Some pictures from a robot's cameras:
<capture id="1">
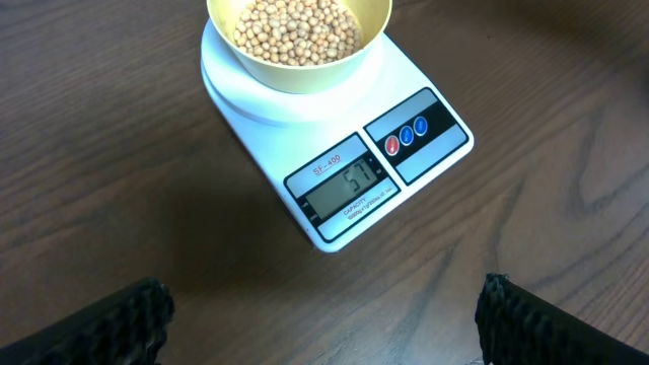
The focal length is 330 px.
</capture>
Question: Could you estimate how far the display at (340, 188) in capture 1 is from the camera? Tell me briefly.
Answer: 236 millimetres, roughly.

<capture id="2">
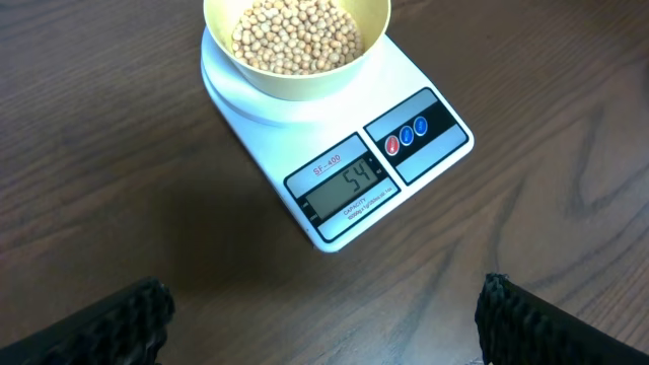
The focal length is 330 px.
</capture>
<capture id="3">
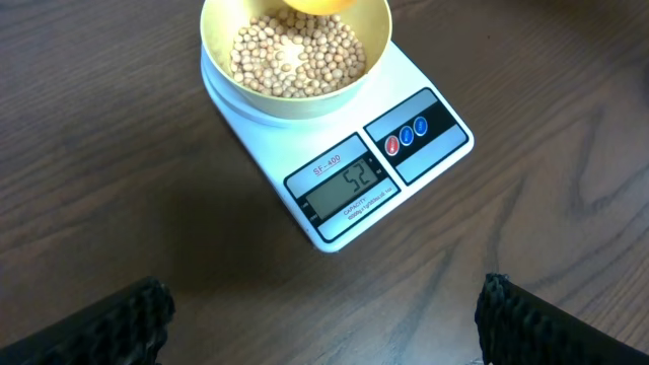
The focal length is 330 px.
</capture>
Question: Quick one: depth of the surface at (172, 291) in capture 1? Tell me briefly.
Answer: Around 224 millimetres.

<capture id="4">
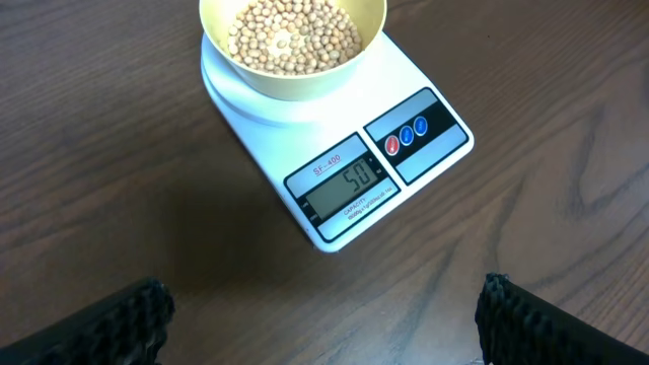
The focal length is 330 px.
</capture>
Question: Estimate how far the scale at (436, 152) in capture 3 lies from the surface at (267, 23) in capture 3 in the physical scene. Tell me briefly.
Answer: roughly 159 millimetres

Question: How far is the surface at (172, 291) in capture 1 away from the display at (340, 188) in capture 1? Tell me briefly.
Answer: About 135 millimetres apart.

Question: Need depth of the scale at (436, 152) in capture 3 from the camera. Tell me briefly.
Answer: Estimated at 251 millimetres.

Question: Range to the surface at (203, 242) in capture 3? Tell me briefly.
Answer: Looks like 236 millimetres.

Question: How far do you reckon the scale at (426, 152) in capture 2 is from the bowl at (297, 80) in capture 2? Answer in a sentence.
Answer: It comes to 113 millimetres.

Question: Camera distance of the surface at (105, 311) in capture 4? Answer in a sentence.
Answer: That's 71 millimetres.

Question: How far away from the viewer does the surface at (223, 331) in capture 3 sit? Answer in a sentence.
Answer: The camera is 217 millimetres from the surface at (223, 331) in capture 3.

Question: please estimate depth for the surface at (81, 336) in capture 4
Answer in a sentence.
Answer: Its depth is about 64 millimetres.

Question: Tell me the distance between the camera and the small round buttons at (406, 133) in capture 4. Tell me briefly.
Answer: Looks like 253 millimetres.

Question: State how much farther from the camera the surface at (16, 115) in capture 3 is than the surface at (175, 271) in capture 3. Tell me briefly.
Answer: Something like 36 millimetres.

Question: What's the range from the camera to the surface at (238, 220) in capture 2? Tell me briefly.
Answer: About 242 millimetres from the camera.

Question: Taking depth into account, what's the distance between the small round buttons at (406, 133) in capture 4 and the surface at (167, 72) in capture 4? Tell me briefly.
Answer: ~210 millimetres

